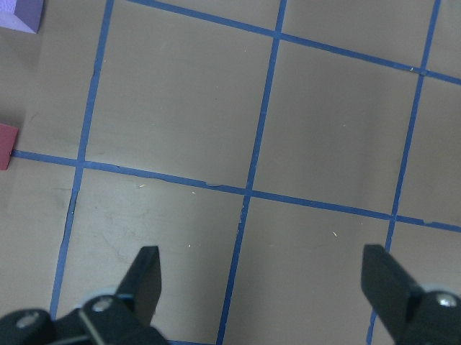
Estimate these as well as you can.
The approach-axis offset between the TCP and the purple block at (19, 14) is 28.4 centimetres.
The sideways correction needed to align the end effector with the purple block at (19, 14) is 28.2 centimetres to the left.
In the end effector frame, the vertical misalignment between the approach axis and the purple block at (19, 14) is 17.4 centimetres up.
